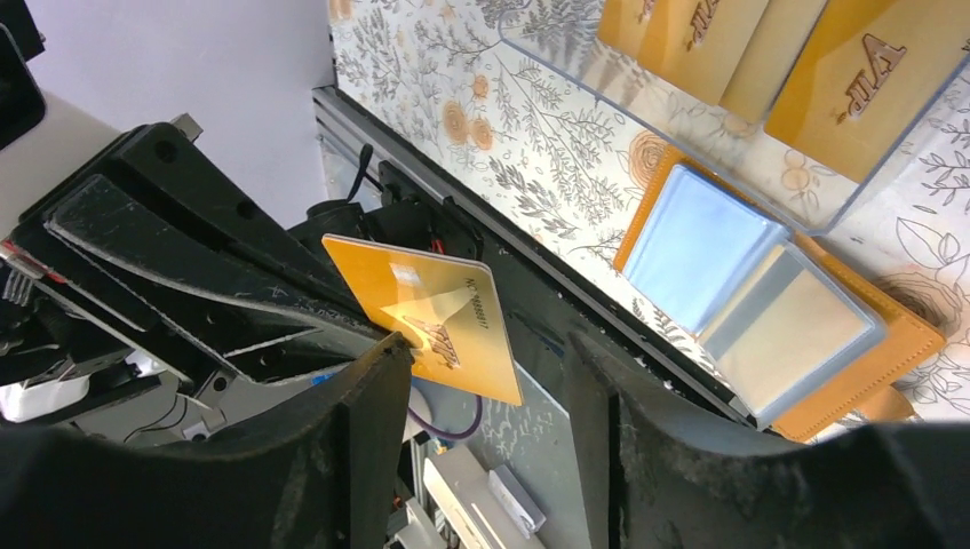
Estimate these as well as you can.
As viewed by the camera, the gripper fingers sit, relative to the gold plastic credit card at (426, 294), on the right.
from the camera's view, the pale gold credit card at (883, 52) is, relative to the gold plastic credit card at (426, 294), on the right.
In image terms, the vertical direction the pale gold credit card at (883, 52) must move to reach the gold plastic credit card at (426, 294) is down.
